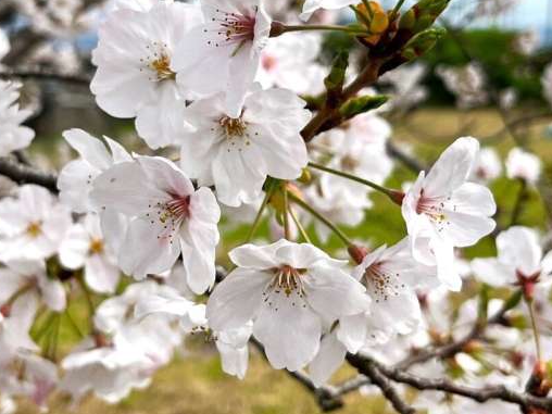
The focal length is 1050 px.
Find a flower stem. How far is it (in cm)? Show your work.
Position in the image: (354, 178)
Edges: (310, 162), (394, 193)
Apparent span = sqrt((394 - 310)**2 + (193 - 162)**2) = 90 px
Physical span ~ 2.3 cm
Depth = focal length * physical span / apparent span = 1050 * 2.3 / 90 = 26.8 cm
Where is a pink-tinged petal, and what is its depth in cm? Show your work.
Position in the image: (201, 241)
Edges: (198, 292), (203, 188)
Apparent span = sqrt((203 - 198)**2 + (292 - 188)**2) = 104 px
Physical span ~ 2.4 cm
Depth = focal length * physical span / apparent span = 1050 * 2.4 / 104 = 24.2 cm
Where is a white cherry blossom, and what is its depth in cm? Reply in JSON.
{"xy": [224, 33], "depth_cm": 24.1}
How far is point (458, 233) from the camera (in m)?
0.256
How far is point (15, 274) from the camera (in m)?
0.331
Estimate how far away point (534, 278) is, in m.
0.335
